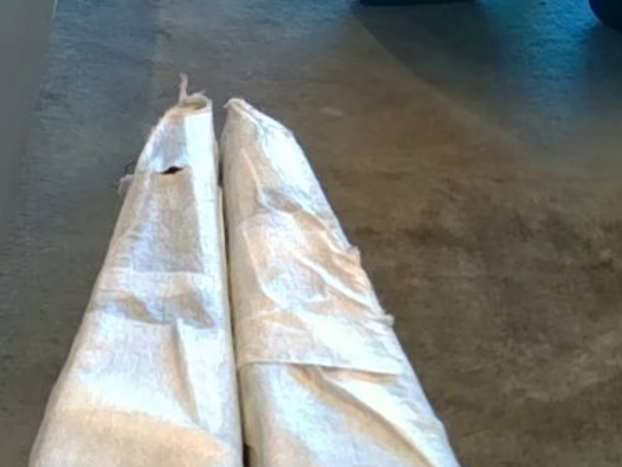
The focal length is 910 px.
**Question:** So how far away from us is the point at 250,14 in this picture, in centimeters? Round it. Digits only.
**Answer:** 134

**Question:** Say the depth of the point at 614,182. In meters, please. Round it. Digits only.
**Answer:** 1.20

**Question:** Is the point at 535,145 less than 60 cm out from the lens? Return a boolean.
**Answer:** False

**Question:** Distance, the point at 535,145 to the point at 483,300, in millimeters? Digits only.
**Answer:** 290

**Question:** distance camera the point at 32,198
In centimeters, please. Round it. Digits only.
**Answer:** 101

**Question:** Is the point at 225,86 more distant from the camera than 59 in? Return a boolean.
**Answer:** False

